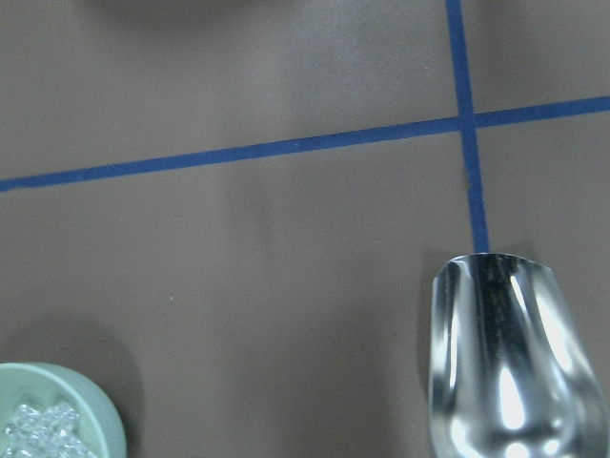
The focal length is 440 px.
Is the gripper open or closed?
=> Can't tell; no jaws clearly visible
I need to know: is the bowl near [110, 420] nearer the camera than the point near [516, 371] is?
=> No.
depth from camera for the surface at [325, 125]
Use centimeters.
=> 31.5
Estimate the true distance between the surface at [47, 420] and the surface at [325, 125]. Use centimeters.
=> 30.2
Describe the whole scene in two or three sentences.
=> A plain grey surface is crossed by two blue lines that meet near the upper right. A pale green round container holding clear, ice-like pieces is partly visible in the lower left corner. A shiny, curved metal object is at the lower right.
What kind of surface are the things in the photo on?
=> A grey surface with blue lines
